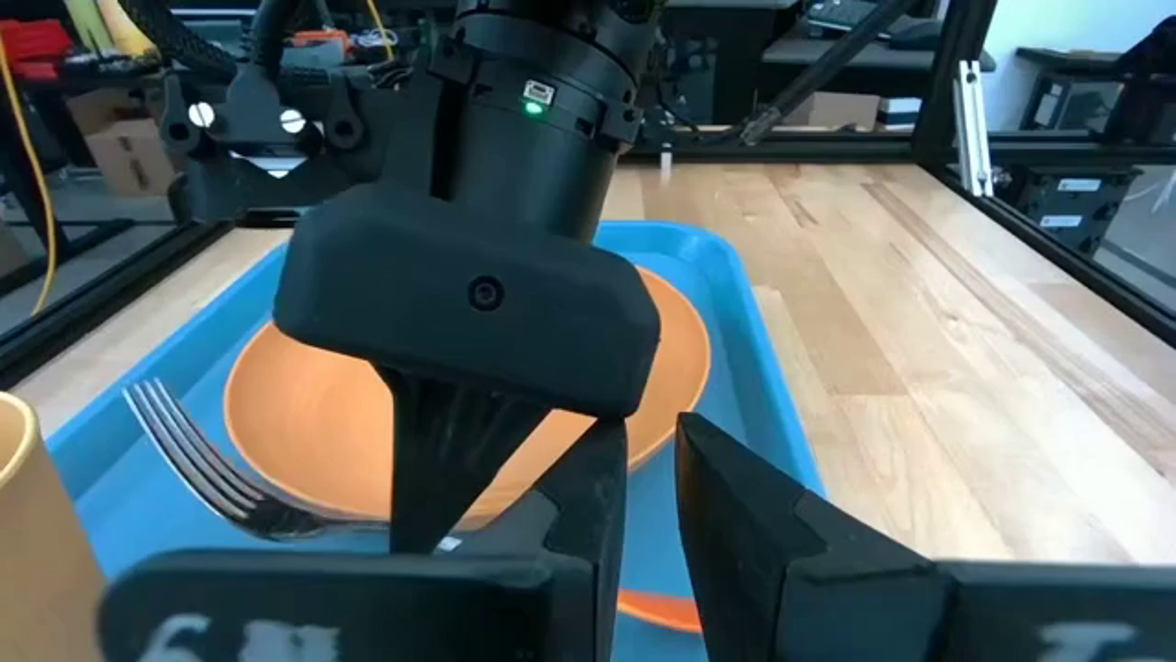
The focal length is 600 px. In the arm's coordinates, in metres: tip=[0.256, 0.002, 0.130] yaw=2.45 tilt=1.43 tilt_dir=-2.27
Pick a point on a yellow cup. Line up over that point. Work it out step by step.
Yellow cup: pixel (50, 576)
Going straight down, the gripper lands: below the image
Offset right in the image ≈ -0.154 m
Offset up in the image ≈ 0.022 m
Image right, in the arm's axes = (cos(yaw), sin(yaw)) = (cos(2.45), sin(2.45)) = (-0.770, 0.638)
Image up, in the arm's axes = (-sin(yaw), cos(yaw)) = (-0.638, -0.770)
Move = offset right * image right + offset up * image up = -0.154 * (-0.770, 0.638) + 0.022 * (-0.638, -0.770) = (0.105, -0.115) m
Target = tip + move = (0.256, 0.002) + (0.105, -0.115) = (0.361, -0.113) m
Length of the move = sqrt(0.105^2 + (-0.115)^2) = 0.156 m
Already lined up (within 0.02 m)? 0.156 >= 0.02, so no
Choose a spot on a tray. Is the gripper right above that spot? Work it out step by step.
Tray: pixel (144, 517)
Going straight down, the gripper lands: below the image
Offset right in the image ≈ -0.212 m
Offset up in the image ≈ 0.110 m
Image right, in the arm's axes = (cos(yaw), sin(yaw)) = (cos(2.45), sin(2.45)) = (-0.770, 0.638)
Image up, in the arm's axes = (-sin(yaw), cos(yaw)) = (-0.638, -0.770)
Move = offset right * image right + offset up * image up = -0.212 * (-0.770, 0.638) + 0.110 * (-0.638, -0.770) = (0.093, -0.220) m
Target = tip + move = (0.256, 0.002) + (0.093, -0.220) = (0.349, -0.218) m
Length of the move = sqrt(0.093^2 + (-0.220)^2) = 0.239 m
Lined up (within 0.02 m)? 0.239 >= 0.02, so no
